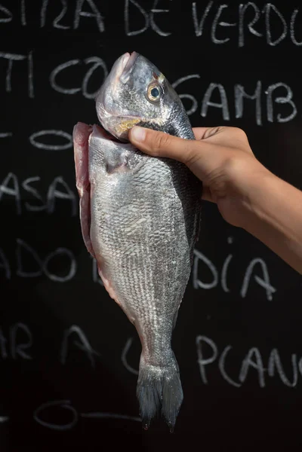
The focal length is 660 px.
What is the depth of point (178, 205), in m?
0.59
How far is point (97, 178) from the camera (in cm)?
58.1
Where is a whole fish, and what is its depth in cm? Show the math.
Pixel: (140, 218)
Edges: (124, 55), (170, 426)
Size in pixels = √((170 - 124)² + (426 - 55)²) = 374 px
Real size ≈ 33.5 cm
Distance = focal length × real size / size in pixels = 660 × 33.5 / 374 = 59.1 cm
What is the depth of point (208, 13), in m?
0.85
